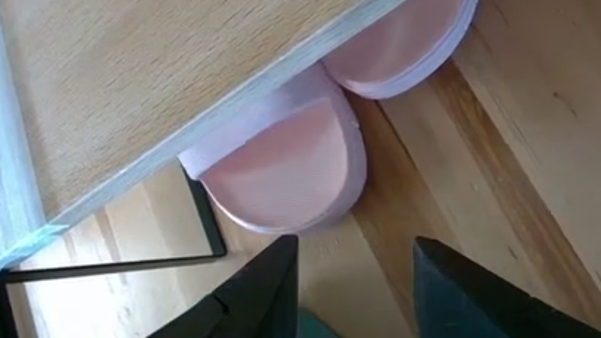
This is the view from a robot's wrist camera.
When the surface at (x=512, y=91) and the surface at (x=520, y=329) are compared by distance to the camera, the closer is the surface at (x=520, y=329).
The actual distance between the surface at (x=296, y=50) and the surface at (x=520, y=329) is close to 9.0 cm.
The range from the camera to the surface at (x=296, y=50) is 12.9 cm.
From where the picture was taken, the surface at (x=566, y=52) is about 22.3 cm away.
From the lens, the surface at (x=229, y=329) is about 6.4 cm away.
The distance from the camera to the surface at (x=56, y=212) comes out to 16.9 cm.
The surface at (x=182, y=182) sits 33.7 cm from the camera.
